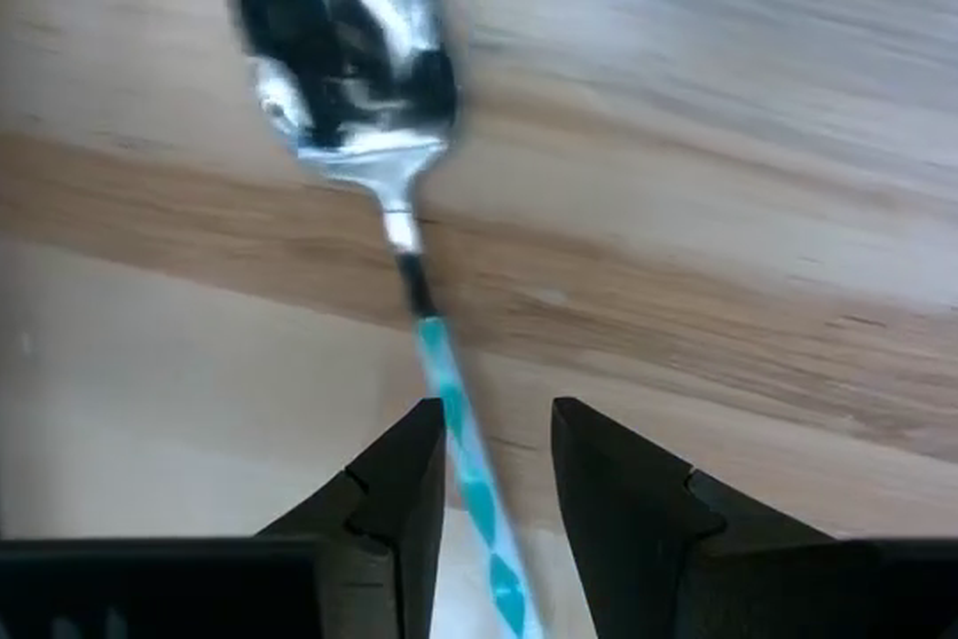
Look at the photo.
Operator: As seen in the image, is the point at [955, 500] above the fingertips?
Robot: no
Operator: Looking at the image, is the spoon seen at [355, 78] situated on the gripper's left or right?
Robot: left
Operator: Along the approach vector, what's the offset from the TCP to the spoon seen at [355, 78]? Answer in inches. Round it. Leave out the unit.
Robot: 1
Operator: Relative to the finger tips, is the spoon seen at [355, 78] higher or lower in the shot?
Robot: higher
